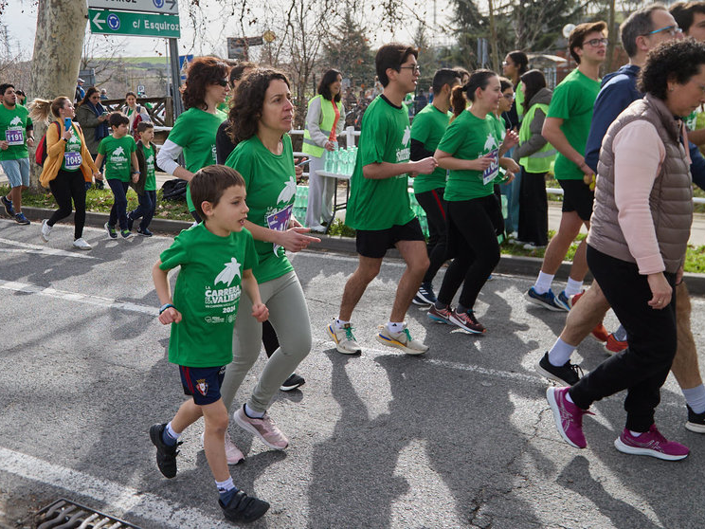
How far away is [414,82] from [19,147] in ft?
28.9

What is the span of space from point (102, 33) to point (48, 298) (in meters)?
6.38

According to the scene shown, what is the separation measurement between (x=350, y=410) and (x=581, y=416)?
4.21 ft

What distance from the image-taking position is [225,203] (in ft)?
10.2

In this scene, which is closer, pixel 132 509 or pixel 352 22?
pixel 132 509

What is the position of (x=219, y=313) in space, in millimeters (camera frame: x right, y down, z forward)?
(-557, 204, 3139)

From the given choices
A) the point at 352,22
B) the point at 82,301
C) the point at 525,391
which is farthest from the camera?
the point at 352,22

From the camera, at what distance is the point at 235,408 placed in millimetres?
4393

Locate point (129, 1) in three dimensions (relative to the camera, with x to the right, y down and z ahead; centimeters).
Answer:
(-359, -423, 1199)

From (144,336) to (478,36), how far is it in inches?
849

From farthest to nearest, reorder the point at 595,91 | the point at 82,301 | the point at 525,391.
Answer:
the point at 82,301 → the point at 595,91 → the point at 525,391

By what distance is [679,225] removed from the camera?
3427 millimetres

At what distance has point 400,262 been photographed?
322 inches

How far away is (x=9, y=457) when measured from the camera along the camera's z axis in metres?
3.79

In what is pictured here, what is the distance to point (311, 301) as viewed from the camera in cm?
675

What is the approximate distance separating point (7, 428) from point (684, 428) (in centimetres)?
367

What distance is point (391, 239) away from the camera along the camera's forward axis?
5.11 metres

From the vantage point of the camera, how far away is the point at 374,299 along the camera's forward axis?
6801 mm

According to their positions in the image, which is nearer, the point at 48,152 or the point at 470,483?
the point at 470,483

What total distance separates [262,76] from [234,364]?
56.5 inches

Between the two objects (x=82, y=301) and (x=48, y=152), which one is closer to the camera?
(x=82, y=301)

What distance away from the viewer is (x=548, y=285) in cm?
628

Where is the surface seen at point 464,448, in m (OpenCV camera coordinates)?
(0.56, 0.93, 3.86)
